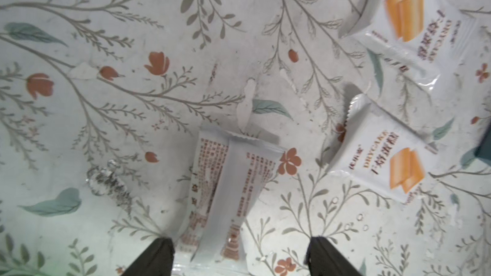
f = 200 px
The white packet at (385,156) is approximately 4.5 cm in width.
